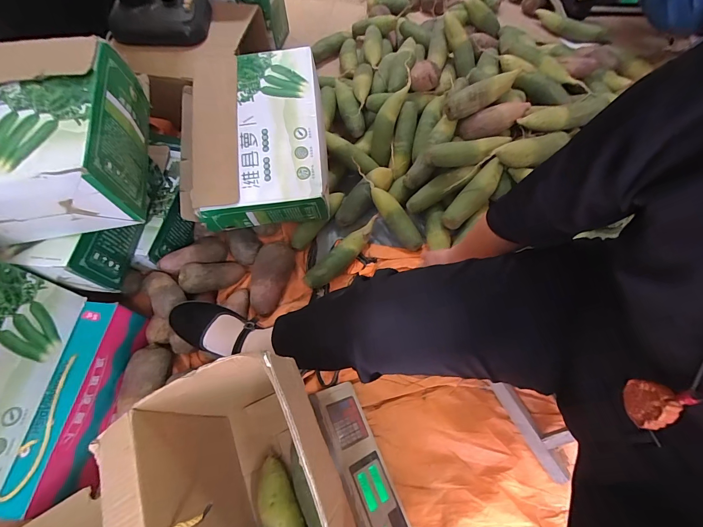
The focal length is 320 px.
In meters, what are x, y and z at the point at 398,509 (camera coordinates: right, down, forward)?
(0.080, 0.425, 0.560)

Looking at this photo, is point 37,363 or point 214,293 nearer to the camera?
point 37,363

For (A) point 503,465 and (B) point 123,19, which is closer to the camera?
(A) point 503,465

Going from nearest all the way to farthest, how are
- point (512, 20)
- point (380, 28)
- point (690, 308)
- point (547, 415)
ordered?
point (690, 308)
point (547, 415)
point (380, 28)
point (512, 20)

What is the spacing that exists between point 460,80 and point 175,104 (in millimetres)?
782

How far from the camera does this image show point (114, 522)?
30.2 centimetres

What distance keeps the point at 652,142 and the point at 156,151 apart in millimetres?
887

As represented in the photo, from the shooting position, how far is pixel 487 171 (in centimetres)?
76.1

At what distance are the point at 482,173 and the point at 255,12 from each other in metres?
0.839

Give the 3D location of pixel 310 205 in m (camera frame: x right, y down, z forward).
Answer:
(-0.084, -0.119, 0.668)

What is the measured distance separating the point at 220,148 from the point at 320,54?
0.658 metres

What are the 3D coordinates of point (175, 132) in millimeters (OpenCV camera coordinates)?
(-540, -403, 999)

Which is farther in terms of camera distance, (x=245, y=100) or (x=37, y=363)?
(x=245, y=100)

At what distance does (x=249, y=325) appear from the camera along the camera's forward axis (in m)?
0.621

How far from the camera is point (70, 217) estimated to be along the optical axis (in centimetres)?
48.7

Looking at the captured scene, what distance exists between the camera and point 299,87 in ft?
2.274

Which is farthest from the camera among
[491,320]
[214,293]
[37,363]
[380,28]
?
[380,28]

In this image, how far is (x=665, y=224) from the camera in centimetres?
20.6

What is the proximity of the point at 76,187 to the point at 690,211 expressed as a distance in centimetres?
63.2

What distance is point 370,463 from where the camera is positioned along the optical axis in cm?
58.6

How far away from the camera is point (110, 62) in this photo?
51.6cm

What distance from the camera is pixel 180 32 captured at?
895 mm

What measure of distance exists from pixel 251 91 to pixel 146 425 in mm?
638
